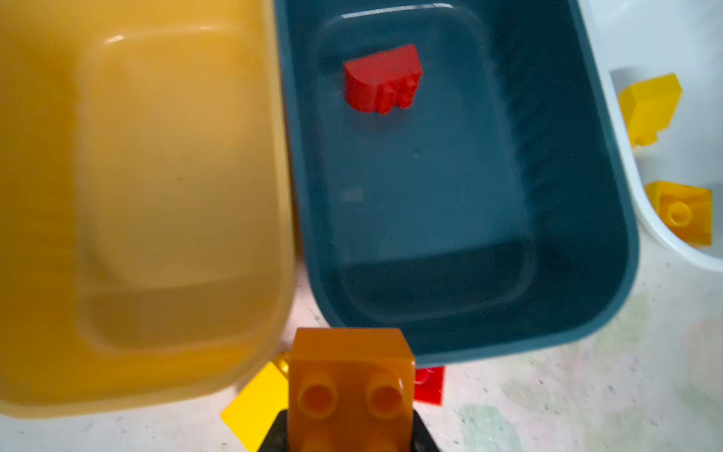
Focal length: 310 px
As seen in the photo, which lies farther from the camera: pixel column 411, row 8 or pixel column 93, row 270?
A: pixel column 411, row 8 B: pixel column 93, row 270
A
What's the depth to pixel column 296, row 115?
A: 15.5 cm B: 8.0 cm
A
is pixel column 507, row 241 behind pixel column 596, row 1 depth-wise
A: No B: Yes
A
Taking depth into account, what's the distance between pixel column 235, row 227 and pixel column 93, row 270?
A: 18.0 cm B: 9.4 cm C: 4.9 cm
B
If you measured straight from pixel column 323, row 4 to pixel column 411, row 8 with a ruler, what would you get?
A: 3.1 cm B: 6.7 cm
B
Estimate how far from the lens pixel column 235, row 227 is.
A: 9.0 cm B: 13.6 cm C: 20.4 cm D: 30.7 cm
C
Distance of pixel column 323, row 4 from the lens?
A: 40.9 cm B: 22.5 cm
B
Give the 3D distance separating pixel column 296, row 115 and pixel column 507, row 241.
A: 15.8 cm B: 26.5 cm C: 44.4 cm D: 9.4 cm
A
